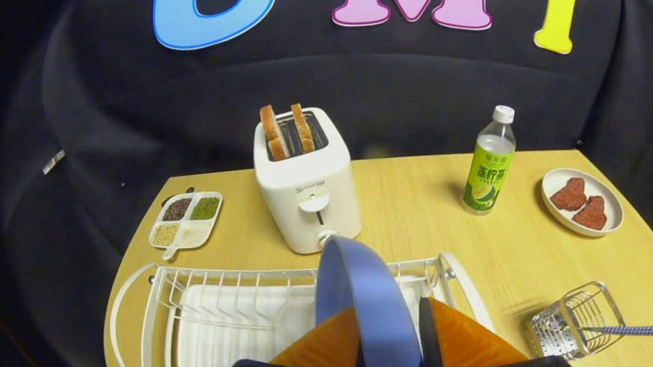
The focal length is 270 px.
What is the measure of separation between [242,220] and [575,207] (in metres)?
0.632

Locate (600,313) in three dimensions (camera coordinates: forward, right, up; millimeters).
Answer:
(195, 371, -221)

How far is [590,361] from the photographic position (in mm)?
144

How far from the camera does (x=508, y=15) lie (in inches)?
15.65

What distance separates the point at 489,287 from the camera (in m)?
0.301

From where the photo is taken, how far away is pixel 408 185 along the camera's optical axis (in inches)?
20.11

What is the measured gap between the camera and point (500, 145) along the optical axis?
1.062 feet

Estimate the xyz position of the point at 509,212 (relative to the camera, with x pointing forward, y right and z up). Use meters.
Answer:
(0.404, 0.319, -0.060)

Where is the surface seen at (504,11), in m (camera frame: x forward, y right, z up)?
(0.391, 0.348, 0.453)

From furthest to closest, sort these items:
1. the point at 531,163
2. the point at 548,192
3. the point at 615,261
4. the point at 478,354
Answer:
the point at 531,163
the point at 548,192
the point at 615,261
the point at 478,354

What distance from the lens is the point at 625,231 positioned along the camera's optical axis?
28.1 cm

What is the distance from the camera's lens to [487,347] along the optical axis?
7.1cm

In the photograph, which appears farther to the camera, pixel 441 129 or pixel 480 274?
pixel 441 129

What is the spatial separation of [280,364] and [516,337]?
0.325 metres

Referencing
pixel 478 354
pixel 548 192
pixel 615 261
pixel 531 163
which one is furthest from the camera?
pixel 531 163

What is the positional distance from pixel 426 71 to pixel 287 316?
0.568 metres

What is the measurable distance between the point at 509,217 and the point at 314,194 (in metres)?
0.340

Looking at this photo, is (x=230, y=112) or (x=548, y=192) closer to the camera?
(x=548, y=192)

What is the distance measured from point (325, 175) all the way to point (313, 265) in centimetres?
16.3

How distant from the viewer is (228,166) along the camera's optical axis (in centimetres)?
66.1

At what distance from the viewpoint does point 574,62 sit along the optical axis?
1.488 ft

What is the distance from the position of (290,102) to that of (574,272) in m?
0.640
